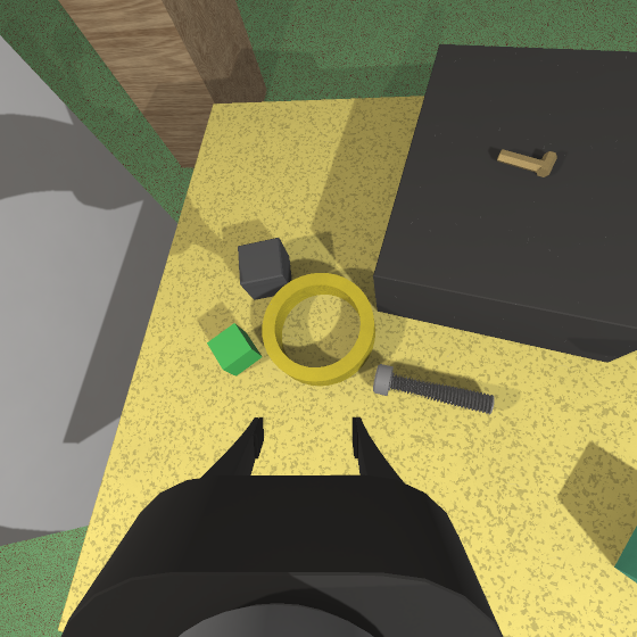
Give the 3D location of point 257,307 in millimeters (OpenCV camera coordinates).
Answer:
(-60, -11, 382)

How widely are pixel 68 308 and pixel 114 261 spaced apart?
0.385 feet

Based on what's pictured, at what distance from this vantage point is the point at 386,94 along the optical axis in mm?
1643

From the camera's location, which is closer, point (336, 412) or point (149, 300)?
point (336, 412)

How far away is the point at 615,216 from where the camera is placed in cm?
26.8

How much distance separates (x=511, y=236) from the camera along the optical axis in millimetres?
277

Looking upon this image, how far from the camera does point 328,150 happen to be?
1.407ft

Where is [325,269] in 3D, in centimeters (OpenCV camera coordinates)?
(0.7, -4.9, 38.3)

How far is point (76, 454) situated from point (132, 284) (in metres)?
0.292

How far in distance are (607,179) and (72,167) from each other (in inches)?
25.12

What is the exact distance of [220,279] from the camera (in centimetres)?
40.1

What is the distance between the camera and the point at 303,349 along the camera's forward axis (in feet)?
1.181

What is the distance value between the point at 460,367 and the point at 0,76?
602 millimetres

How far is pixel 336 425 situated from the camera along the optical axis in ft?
1.091

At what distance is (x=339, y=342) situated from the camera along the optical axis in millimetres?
356

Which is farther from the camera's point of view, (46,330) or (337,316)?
(46,330)

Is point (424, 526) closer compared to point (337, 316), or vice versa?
point (424, 526)
